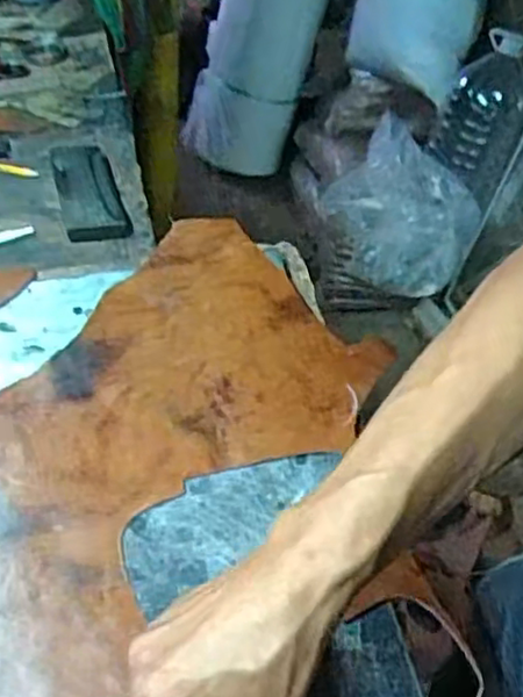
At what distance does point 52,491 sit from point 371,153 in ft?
5.087

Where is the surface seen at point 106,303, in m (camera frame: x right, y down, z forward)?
(-0.116, -0.034, 0.587)

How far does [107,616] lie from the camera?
431mm

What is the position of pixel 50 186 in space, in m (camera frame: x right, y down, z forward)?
(-0.202, -0.155, 0.749)

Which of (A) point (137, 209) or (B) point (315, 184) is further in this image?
(B) point (315, 184)

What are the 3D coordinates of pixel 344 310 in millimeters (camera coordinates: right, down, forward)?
(209, -95, 1952)

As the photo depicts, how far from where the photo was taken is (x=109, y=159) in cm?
79.4

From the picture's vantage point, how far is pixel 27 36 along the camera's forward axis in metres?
1.031

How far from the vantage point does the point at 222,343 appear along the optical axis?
56.0cm

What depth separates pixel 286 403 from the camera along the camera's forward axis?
527 millimetres

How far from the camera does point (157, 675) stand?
332 millimetres

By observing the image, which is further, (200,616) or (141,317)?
(141,317)

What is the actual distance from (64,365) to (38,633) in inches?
7.56

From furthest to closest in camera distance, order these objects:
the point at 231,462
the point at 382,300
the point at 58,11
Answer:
1. the point at 382,300
2. the point at 58,11
3. the point at 231,462

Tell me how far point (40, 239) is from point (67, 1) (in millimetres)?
561

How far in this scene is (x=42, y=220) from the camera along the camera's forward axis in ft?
2.338

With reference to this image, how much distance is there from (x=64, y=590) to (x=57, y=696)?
5.7 cm

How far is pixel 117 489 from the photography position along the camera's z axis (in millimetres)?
484

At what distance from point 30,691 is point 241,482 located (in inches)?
6.45

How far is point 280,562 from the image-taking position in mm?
350

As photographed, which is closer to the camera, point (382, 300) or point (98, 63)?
point (98, 63)

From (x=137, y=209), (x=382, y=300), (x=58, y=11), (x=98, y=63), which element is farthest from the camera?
(x=382, y=300)

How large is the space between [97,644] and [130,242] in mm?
378
